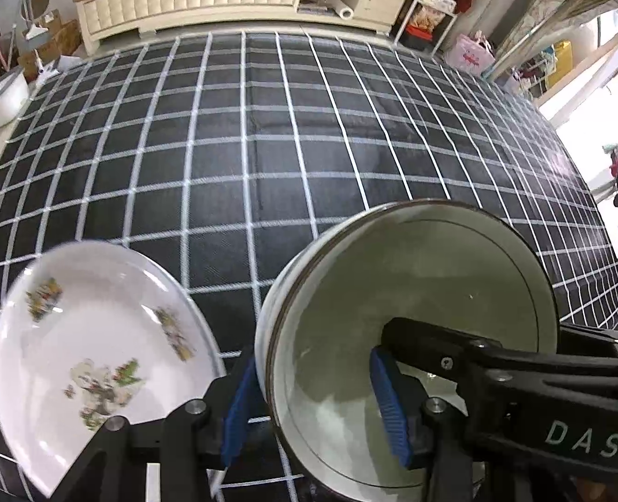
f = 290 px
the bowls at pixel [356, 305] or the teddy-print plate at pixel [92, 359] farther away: the teddy-print plate
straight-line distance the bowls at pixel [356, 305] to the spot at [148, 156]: 0.23 m
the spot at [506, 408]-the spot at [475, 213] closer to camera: the spot at [506, 408]
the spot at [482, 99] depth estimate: 0.41 m
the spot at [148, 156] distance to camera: 0.22 m
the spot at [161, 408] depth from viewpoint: 0.13 m
